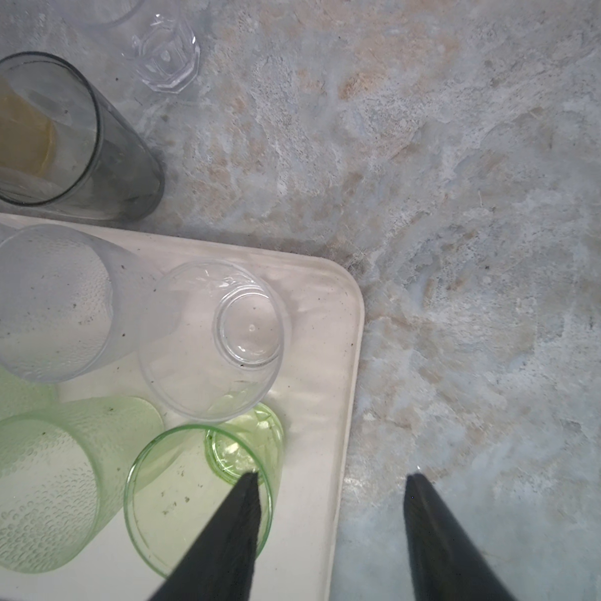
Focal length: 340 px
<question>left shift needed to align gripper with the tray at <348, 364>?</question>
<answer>Nope.</answer>
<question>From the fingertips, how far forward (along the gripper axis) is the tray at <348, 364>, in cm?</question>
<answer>13.1</answer>
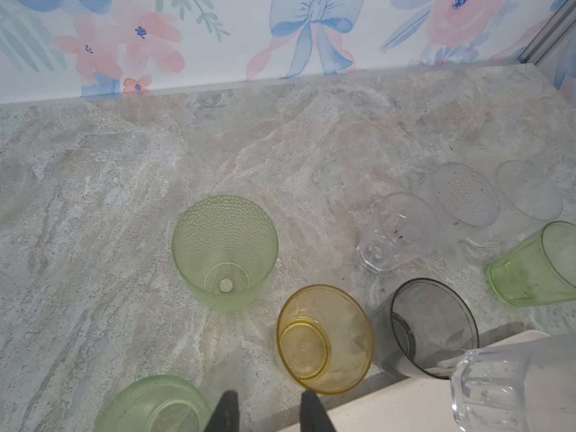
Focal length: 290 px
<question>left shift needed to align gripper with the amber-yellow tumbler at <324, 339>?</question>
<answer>Nope.</answer>
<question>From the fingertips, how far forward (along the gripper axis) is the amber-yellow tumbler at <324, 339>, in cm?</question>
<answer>15.2</answer>
